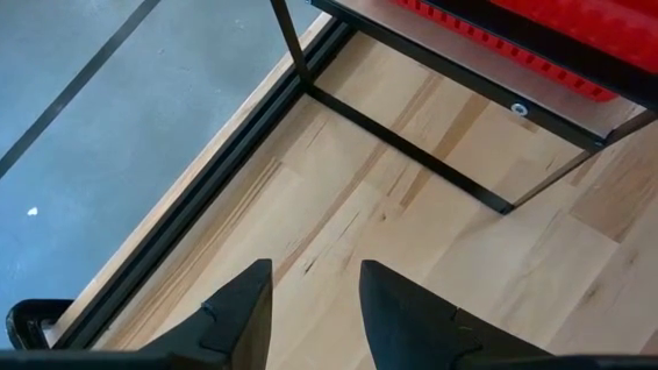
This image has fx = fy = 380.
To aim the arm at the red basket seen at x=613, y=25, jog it 9.8 centimetres to the right and 7.2 centimetres up.
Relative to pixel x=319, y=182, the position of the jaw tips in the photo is lower.
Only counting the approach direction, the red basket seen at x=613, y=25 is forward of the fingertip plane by 4.2 centimetres.
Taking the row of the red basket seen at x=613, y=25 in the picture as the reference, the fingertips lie below it.
